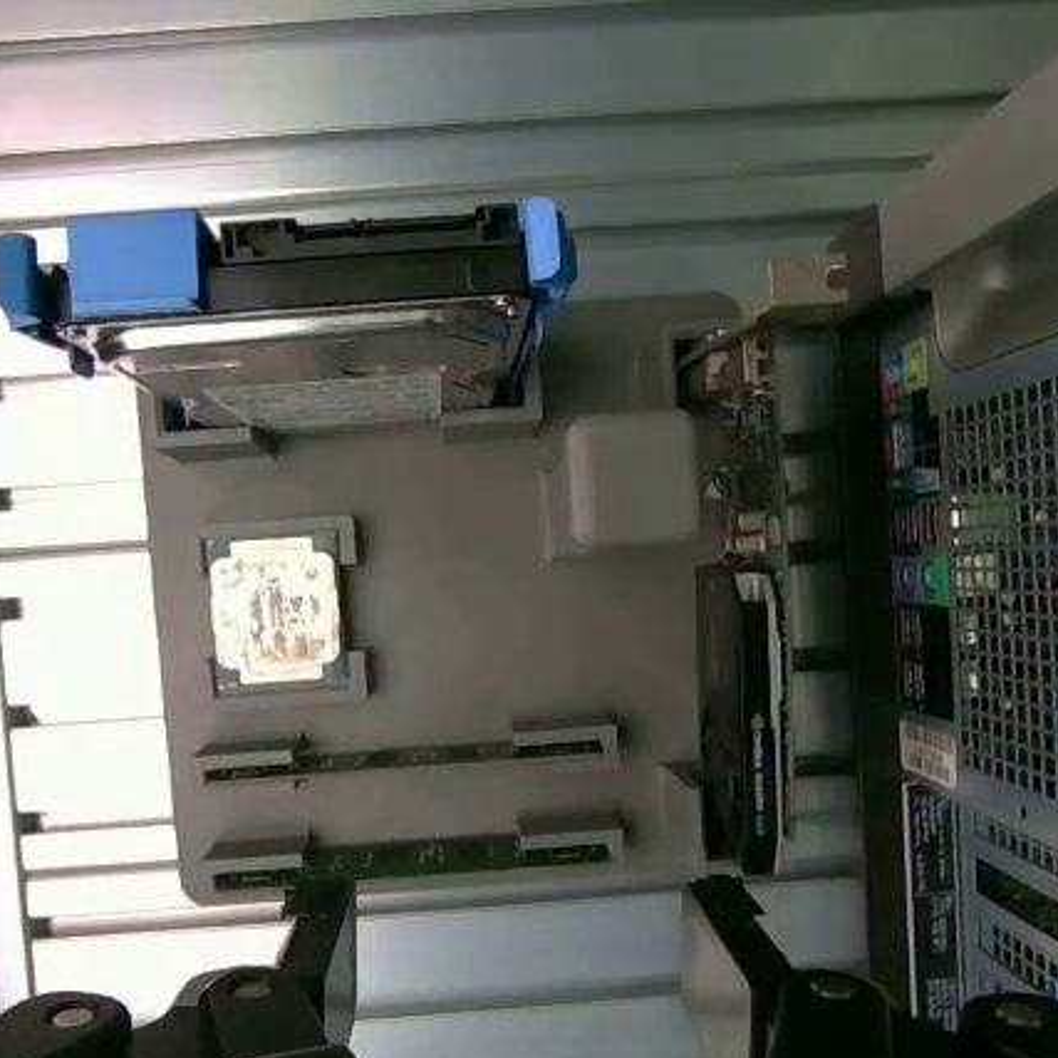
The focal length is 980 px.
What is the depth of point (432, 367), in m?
0.243
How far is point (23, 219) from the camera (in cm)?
35.0
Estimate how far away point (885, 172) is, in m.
0.351
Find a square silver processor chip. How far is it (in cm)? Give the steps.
Location: (271, 583)
Opposite edges: (271, 539), (281, 682)
Apparent span = √((281 - 271)² + (682 - 539)²) = 143 px
True span ≈ 4.9 cm
Distance from the camera = focal length × true span / apparent span = 980 × 4.9 / 143 = 33.6 cm
